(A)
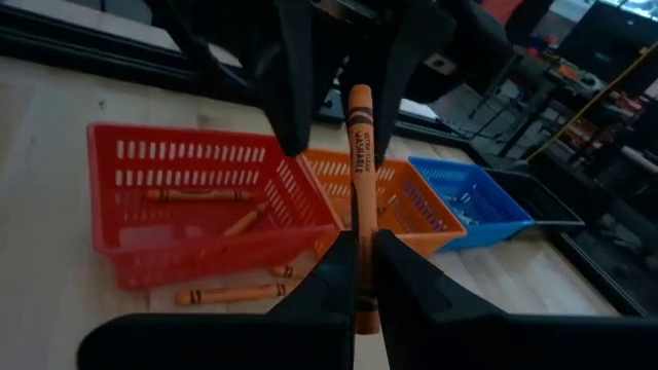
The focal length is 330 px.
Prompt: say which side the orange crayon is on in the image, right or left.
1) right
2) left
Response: 2)

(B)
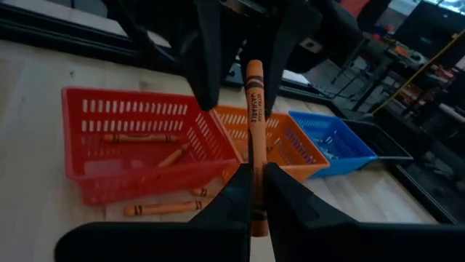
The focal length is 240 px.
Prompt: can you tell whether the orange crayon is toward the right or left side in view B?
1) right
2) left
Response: 2)

